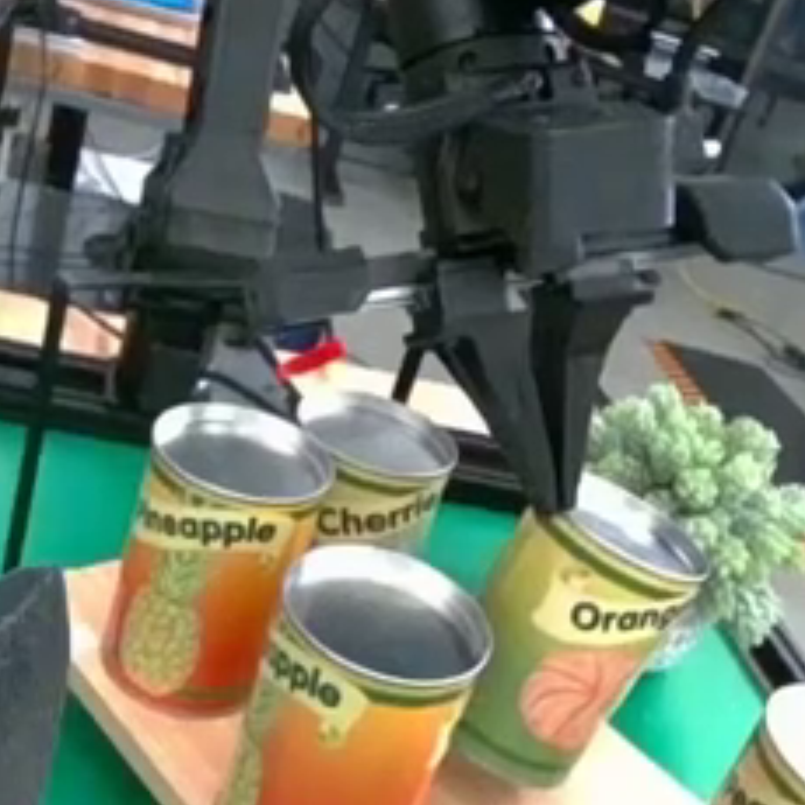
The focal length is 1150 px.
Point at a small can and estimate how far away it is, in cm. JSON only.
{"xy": [239, 481], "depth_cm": 40.0}
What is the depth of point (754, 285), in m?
4.883
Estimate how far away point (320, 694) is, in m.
0.337
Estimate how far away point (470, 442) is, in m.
0.781
